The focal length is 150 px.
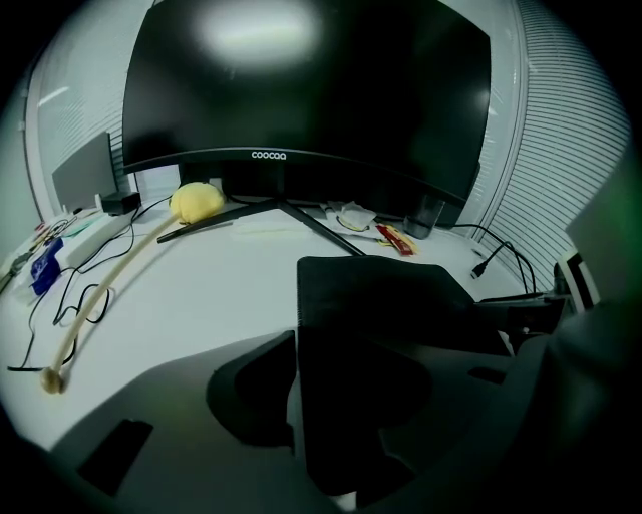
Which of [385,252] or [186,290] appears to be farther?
[385,252]

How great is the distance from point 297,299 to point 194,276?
116 mm

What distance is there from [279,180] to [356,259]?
7.20 inches

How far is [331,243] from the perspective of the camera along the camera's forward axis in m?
0.22

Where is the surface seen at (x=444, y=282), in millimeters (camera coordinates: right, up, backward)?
(193, -39, -190)

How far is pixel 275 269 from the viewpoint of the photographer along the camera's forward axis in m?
0.17

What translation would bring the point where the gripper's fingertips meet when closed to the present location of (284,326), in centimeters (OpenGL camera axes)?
(-3.7, -0.4, -0.8)

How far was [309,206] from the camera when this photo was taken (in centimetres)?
32.1

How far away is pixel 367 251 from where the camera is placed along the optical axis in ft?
0.73

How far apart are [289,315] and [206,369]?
3.27 inches

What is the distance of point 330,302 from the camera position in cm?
14.0

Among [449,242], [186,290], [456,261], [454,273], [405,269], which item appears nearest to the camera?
[186,290]

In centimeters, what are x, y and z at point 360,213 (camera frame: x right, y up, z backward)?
(7.5, 7.9, -25.9)

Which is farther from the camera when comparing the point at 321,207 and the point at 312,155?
the point at 321,207

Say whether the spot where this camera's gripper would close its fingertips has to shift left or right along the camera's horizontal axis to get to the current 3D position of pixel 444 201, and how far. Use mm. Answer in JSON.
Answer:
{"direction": "right", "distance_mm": 186}

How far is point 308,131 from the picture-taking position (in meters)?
0.14

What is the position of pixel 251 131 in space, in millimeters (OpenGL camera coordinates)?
(-80, 151, -140)

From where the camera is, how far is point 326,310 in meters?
0.13

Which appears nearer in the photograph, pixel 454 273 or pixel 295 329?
pixel 295 329

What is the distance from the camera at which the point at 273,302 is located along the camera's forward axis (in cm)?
13.4

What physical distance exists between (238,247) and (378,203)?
317mm

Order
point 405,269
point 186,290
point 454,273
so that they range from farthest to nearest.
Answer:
point 454,273, point 405,269, point 186,290

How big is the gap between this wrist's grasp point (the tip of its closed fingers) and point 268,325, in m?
0.05

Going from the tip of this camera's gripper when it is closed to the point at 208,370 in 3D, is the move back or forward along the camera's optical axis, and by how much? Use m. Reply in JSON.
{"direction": "back", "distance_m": 0.026}

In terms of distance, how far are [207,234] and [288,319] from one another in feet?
0.59

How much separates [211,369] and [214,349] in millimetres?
19

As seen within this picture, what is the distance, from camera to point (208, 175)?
26.8 centimetres
